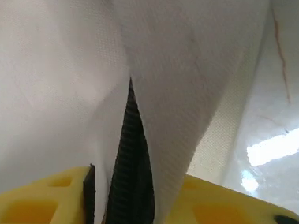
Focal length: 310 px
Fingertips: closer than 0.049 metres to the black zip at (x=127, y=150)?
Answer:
Yes
